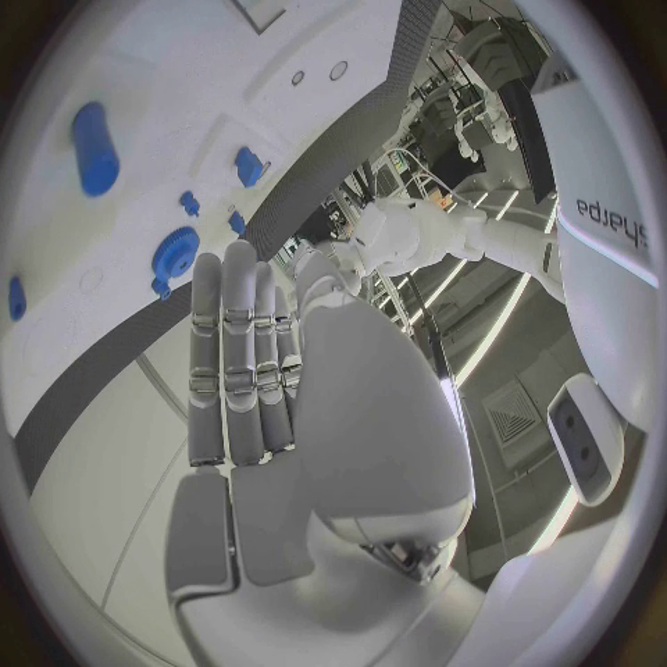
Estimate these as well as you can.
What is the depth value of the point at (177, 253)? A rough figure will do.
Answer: ~6 inches
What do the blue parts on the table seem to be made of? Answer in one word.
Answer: Plastic
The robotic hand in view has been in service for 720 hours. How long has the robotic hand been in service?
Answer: The robotic hand has been in service for 720 hours.
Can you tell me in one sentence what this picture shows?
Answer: A fisheye view shows a grey and white robotic hand beside a pale table with several blue parts on it, with other robot equipment and strips of light in the background.
